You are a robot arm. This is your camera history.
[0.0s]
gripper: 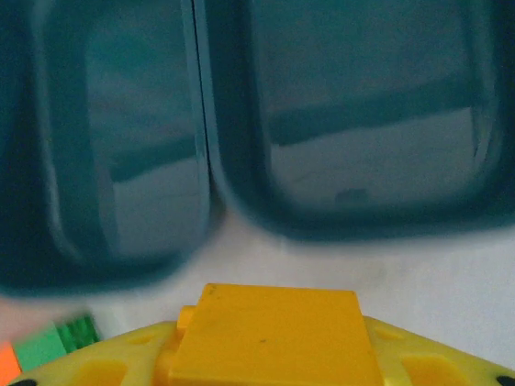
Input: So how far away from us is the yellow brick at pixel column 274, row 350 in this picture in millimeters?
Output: Approximately 64mm.
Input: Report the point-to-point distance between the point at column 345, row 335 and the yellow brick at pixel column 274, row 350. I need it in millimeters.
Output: Approximately 15mm.
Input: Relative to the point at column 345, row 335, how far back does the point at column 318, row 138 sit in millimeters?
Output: Approximately 156mm.
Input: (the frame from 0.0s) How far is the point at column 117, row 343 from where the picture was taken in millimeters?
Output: Approximately 76mm.
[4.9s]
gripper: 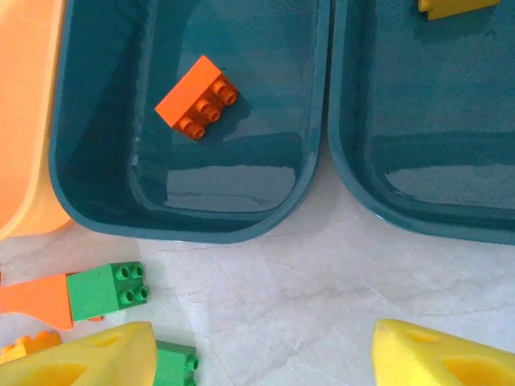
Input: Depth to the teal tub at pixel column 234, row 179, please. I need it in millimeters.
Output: Approximately 249mm.
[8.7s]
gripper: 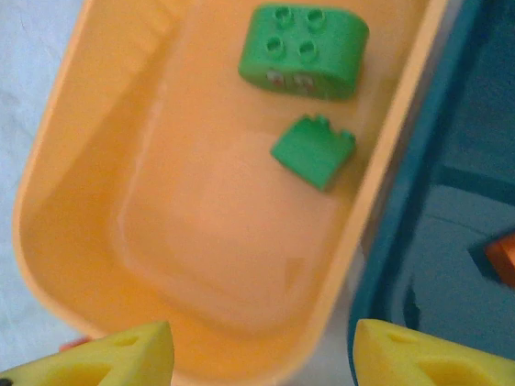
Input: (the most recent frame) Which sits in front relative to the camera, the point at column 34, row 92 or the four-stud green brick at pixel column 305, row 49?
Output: The four-stud green brick at pixel column 305, row 49.
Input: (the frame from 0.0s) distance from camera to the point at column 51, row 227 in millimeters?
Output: Approximately 259mm.
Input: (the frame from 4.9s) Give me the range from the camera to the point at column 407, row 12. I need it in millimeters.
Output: Approximately 230mm.
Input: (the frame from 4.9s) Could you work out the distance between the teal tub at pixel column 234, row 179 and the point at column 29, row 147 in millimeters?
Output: Approximately 192mm.
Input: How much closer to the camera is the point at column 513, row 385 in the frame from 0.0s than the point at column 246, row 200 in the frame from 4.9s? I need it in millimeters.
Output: 185mm.
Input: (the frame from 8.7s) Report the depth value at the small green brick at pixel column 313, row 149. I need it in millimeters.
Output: Approximately 176mm.
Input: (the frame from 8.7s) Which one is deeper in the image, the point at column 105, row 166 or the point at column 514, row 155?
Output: The point at column 105, row 166.
